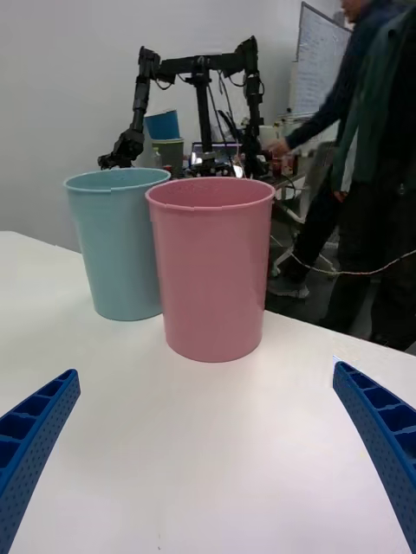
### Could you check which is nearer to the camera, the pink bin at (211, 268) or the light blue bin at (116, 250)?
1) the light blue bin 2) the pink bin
2) the pink bin

